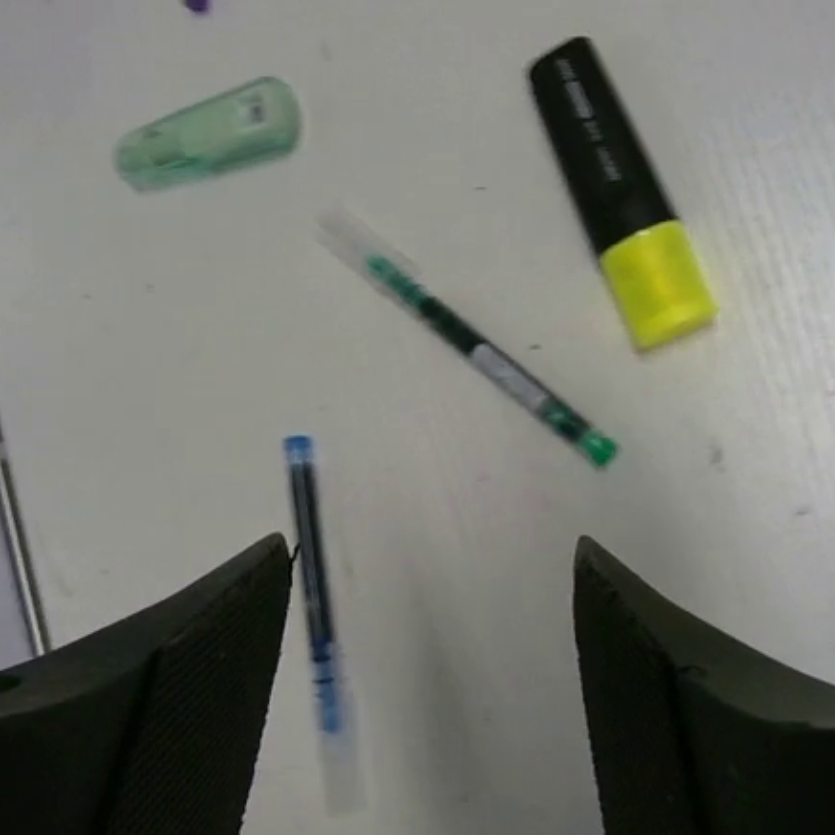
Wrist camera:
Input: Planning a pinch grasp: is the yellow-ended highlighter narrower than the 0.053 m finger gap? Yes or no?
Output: Yes.
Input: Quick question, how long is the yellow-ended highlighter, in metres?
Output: 0.106 m.
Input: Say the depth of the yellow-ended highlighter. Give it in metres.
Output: 0.233 m.
